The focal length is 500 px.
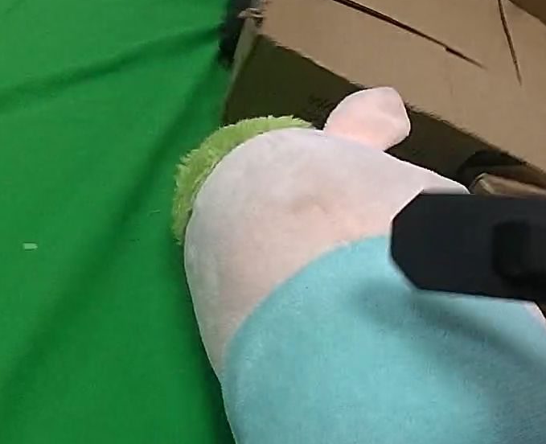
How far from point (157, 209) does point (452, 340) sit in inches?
7.29

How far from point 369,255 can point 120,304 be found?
13.6 centimetres

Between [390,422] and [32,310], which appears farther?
[32,310]

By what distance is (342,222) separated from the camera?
117 mm

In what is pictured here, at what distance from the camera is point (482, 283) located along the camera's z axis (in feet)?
0.245

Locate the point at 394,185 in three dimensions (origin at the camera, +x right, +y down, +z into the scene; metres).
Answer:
(0.031, -0.010, 0.124)

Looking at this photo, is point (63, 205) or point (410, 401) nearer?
point (410, 401)

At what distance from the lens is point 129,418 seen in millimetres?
171

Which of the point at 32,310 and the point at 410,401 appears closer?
the point at 410,401

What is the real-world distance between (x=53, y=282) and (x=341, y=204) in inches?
5.46

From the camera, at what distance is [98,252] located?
0.215 metres

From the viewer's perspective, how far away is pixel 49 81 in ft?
0.897

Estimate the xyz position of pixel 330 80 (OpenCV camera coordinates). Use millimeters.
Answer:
(26, -74, 249)

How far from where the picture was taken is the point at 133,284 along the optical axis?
0.212m

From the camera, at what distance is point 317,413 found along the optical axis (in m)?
0.087

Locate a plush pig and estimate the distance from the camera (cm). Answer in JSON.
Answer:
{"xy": [402, 419], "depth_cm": 8.0}

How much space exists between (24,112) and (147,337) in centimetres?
15.8

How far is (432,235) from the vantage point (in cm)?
8.3

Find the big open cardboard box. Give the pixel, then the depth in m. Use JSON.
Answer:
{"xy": [452, 16], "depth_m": 0.453}
